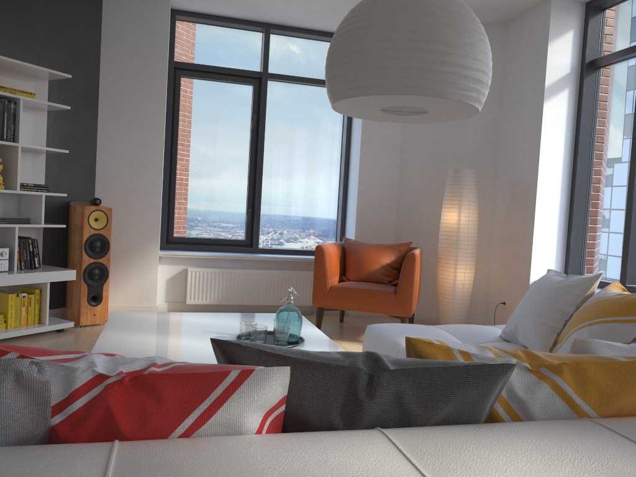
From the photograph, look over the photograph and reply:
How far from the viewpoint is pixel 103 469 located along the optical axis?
0.71 metres

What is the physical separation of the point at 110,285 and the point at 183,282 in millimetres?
685

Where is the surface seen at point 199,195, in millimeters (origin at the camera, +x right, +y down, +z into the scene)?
(-1243, -451, 5756)

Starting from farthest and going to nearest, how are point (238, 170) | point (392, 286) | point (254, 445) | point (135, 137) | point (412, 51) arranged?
point (238, 170)
point (135, 137)
point (392, 286)
point (412, 51)
point (254, 445)

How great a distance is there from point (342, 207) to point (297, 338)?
139 inches

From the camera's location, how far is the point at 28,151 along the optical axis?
4460 millimetres

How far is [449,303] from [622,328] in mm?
2762

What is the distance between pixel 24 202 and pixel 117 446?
4.19 meters

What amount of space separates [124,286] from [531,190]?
3.79 meters

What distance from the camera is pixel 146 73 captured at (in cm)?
511

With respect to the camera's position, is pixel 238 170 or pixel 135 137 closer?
pixel 135 137

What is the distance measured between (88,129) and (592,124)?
4429mm

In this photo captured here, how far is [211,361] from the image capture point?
2.23m

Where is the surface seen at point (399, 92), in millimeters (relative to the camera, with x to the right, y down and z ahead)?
(261, -468, 1762)

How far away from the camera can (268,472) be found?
0.72 m

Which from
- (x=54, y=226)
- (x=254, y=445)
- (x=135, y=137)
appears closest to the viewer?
(x=254, y=445)

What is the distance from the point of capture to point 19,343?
13.0 ft

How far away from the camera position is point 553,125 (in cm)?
471

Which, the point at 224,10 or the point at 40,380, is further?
the point at 224,10

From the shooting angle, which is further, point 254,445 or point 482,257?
point 482,257

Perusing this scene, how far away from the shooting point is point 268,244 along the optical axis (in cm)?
598

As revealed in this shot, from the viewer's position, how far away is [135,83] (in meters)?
5.09

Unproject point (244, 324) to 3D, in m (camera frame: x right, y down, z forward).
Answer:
(-0.34, 0.40, 2.57)
